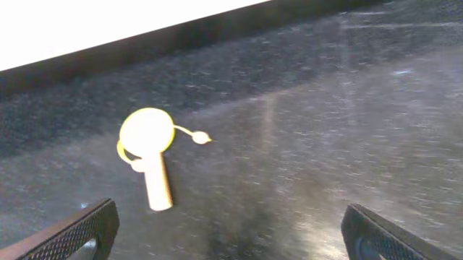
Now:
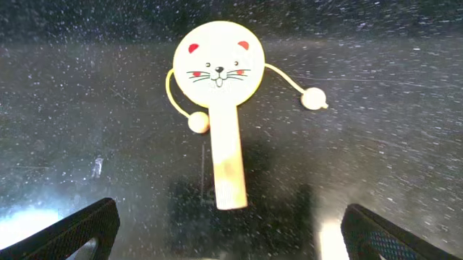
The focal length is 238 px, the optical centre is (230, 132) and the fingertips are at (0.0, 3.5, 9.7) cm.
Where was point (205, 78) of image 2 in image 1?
[139, 139]
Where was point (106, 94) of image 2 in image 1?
[87, 164]
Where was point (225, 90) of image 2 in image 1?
[150, 144]
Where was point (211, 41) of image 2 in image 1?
[141, 119]
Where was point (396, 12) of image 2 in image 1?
[240, 84]
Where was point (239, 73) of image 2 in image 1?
[158, 133]
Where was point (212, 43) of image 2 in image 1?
[141, 120]
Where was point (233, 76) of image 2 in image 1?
[154, 135]
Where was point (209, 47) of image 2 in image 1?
[140, 122]
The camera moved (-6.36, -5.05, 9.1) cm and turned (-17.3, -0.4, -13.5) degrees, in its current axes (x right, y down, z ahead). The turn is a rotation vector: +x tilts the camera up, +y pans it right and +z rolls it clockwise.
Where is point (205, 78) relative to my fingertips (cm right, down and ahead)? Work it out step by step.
In image 1: (139, 139)
Lens distortion: small
Without the rotation = (139, 139) rotated by (17.3, 0.4, 13.5) degrees = (146, 43)
Disparity in x = 146 - 205 = -59 px
Pixels from centre = 146 - 230 = -84 px
Depth = (focal length · move right - pixels from centre · move ahead) / disparity = (238 · (-6.36) - (-84) · 9.1) / (-59) = (-1513.68 - (-764.4)) / (-59) = -749.28 / (-59) = 12.7 cm
Right of the camera = (x - centre x) · depth / focal length = (205 - 230) · 12.7 / 238 = -1.3 cm
Down from the camera = (y - centre y) · depth / focal length = (78 - 132) · 12.7 / 238 = -2.9 cm
From the fingertips = (right, down, depth) - fingertips = (-1.3, -2.9, 12.7) - (0.0, 3.5, 9.7) = (-1.3, -6.4, 3.0) cm
Between the fingers? no
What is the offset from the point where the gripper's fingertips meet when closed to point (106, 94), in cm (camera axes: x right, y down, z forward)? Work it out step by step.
In image 1: (87, 164)
Lens distortion: small
Without the rotation = (87, 164) rotated by (17.3, 0.4, 13.5) degrees = (90, 57)
Disparity in y = 57 - 94 = -37 px
Pixels from centre = 57 - 132 = -75 px
Depth = (focal length · move down - pixels from centre · move ahead) / disparity = (238 · (-5.05) - (-75) · 9.1) / (-37) = (-1201.9 - (-682.5)) / (-37) = -519.4 / (-37) = 14.0 cm
Right of the camera = (x - centre x) · depth / focal length = (106 - 230) · 14.0 / 238 = -7.3 cm
Down from the camera = (y - centre y) · depth / focal length = (94 - 132) · 14.0 / 238 = -2.2 cm
From the fingertips = (right, down, depth) - fingertips = (-7.3, -2.2, 14.0) - (0.0, 3.5, 9.7) = (-7.3, -5.7, 4.3) cm
Between the fingers? no
